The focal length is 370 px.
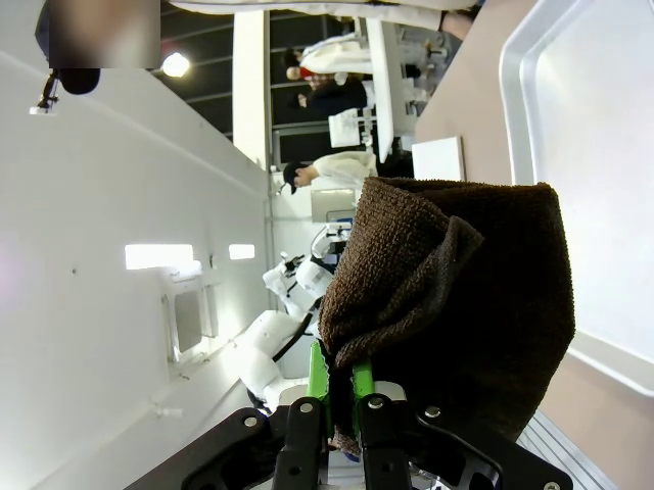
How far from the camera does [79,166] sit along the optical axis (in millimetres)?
1893

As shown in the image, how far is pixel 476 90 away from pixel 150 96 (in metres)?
2.933

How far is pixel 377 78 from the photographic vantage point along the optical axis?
211.5 cm

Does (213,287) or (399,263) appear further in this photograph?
(213,287)

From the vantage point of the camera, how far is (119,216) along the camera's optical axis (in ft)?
7.599

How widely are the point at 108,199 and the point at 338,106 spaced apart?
9.088ft

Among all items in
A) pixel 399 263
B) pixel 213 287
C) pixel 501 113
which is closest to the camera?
pixel 399 263

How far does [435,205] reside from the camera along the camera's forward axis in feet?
0.429

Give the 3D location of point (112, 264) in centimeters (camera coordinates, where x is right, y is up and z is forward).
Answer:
(-142.9, -8.9, 221.4)

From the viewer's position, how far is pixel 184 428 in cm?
280.2

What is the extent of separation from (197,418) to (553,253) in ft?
11.609

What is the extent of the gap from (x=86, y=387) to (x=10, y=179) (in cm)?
124.3

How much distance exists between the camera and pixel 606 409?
0.853 feet

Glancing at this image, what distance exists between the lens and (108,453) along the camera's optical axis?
5.919 ft

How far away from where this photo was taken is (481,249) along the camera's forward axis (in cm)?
13.2

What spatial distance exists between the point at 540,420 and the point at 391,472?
0.449m

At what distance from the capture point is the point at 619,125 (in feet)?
0.769

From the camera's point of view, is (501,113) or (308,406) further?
(501,113)

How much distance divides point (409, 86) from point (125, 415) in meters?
4.237

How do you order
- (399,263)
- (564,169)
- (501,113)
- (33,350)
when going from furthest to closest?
(33,350) → (501,113) → (564,169) → (399,263)

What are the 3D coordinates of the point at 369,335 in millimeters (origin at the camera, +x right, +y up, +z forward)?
(14, -28, 122)

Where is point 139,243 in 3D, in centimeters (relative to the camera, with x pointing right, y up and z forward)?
(-140.3, 6.1, 255.8)

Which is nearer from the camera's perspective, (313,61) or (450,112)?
(450,112)
